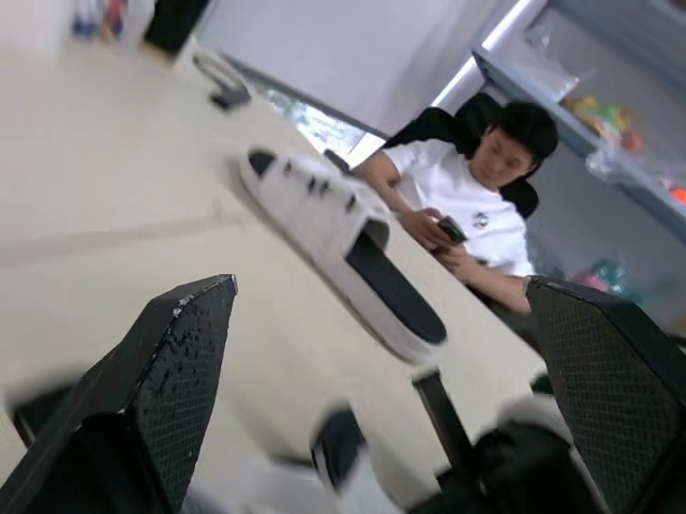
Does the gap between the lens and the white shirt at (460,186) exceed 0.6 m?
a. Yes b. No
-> a. Yes
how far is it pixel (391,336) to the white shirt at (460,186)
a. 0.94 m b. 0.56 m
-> a. 0.94 m
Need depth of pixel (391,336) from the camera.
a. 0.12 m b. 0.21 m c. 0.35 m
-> c. 0.35 m
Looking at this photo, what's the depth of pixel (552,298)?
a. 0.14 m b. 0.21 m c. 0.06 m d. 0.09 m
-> d. 0.09 m
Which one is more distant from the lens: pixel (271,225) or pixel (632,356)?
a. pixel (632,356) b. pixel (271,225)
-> b. pixel (271,225)
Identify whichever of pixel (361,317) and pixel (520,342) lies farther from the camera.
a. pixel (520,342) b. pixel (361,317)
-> a. pixel (520,342)
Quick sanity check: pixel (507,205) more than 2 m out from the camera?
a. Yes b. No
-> b. No
